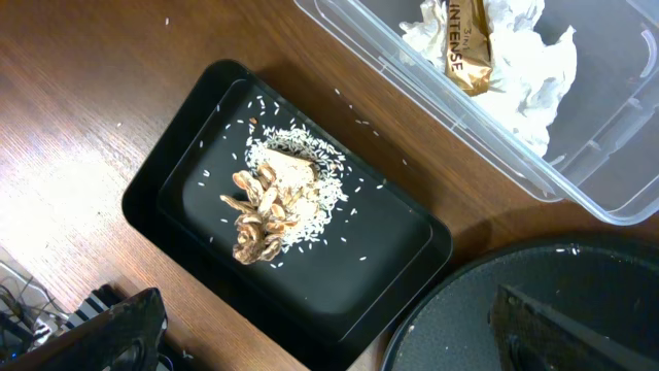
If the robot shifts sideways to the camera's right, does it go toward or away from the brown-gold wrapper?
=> toward
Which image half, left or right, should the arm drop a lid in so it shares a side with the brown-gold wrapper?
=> right
